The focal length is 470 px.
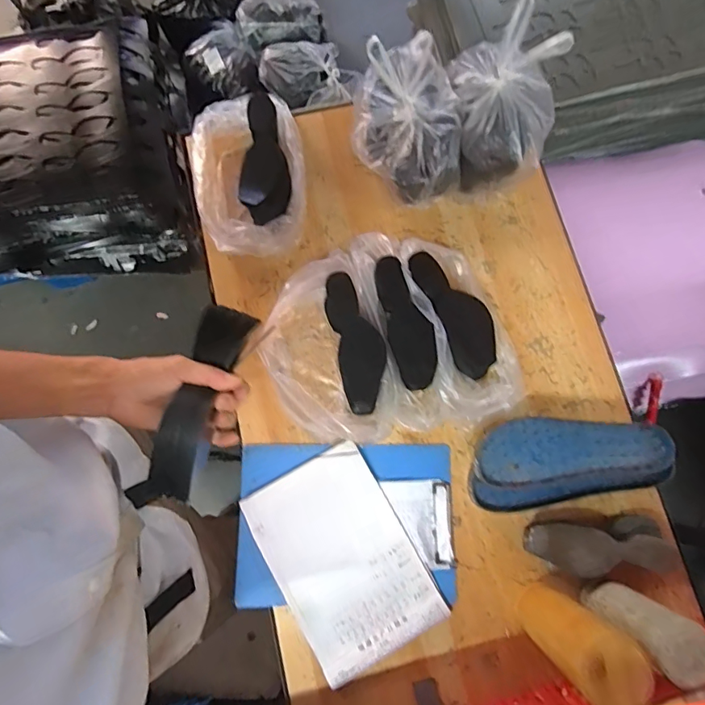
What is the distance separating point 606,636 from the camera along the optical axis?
1.635 feet

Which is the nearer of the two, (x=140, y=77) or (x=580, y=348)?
(x=580, y=348)

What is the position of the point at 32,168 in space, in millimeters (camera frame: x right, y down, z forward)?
(-847, -486, 1246)

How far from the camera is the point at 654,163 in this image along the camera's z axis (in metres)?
1.299

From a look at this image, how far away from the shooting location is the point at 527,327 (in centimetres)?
77.0

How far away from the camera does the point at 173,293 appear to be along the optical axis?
1585 mm

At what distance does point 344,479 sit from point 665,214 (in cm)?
116.6

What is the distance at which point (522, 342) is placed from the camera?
766 millimetres

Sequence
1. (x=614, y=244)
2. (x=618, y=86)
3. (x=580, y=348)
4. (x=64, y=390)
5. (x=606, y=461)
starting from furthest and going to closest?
(x=614, y=244), (x=618, y=86), (x=580, y=348), (x=606, y=461), (x=64, y=390)

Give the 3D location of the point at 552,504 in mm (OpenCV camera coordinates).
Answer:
(304, 230, 713)

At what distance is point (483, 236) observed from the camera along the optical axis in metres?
0.809

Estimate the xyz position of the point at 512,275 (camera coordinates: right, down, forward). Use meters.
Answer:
(0.271, -0.130, 0.796)

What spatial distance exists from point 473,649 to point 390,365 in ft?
1.404

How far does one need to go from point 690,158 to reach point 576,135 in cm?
36.7

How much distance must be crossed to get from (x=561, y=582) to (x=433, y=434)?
0.913 feet

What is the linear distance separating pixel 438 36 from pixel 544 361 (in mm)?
1121

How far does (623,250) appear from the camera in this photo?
128.6cm

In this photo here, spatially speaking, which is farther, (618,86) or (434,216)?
(618,86)

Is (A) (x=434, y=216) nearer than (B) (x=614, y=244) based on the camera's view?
Yes

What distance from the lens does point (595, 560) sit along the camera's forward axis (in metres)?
0.665

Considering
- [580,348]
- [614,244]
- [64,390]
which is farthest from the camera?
[614,244]

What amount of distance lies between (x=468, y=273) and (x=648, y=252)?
0.796 meters

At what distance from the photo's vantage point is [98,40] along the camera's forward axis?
1.336 meters
